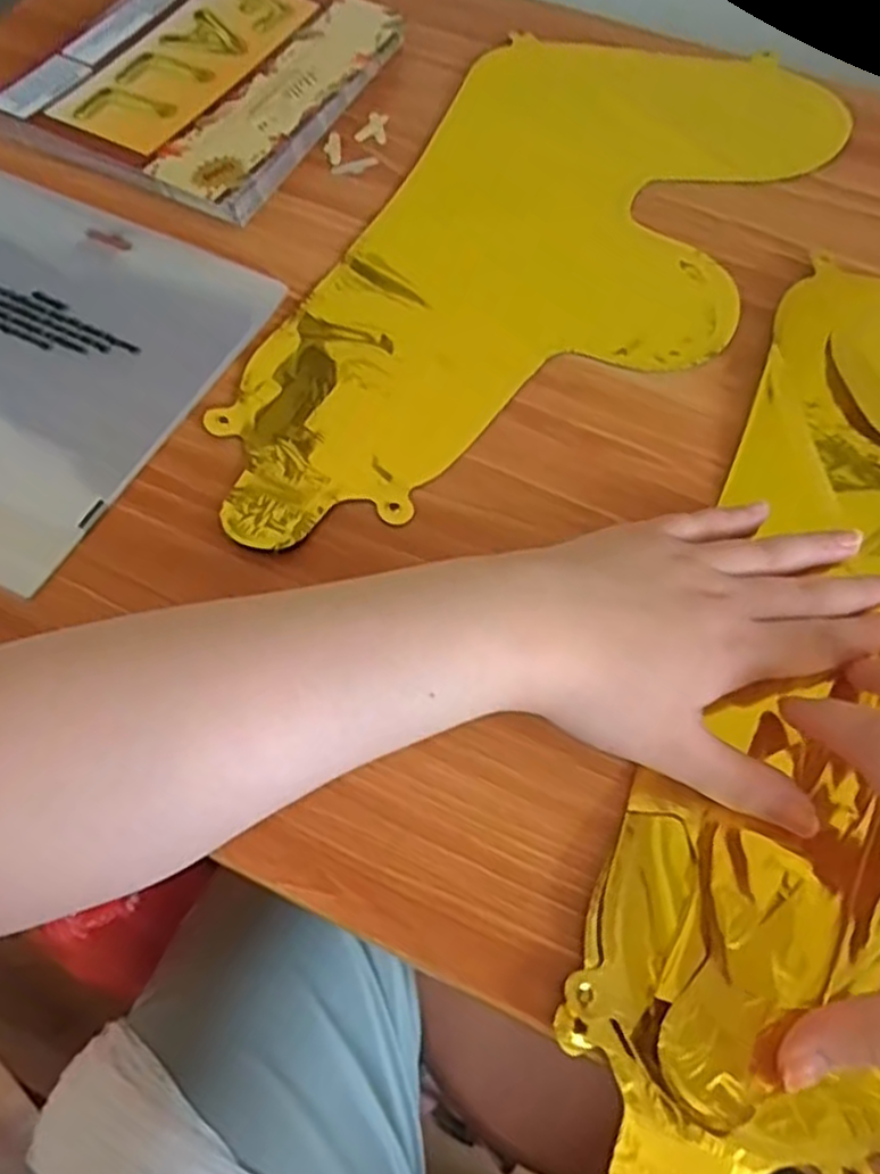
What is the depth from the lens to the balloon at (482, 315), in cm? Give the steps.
Edges: (671, 53), (285, 549)
Real size across the view ≈ 31.8 cm
Size in the image = √((671 - 285)² + (549 - 53)²) = 628 px
Focal length ≈ 830 px
Distance = focal length × real size / size in the image = 830 × 31.8 / 628 = 42.0 cm
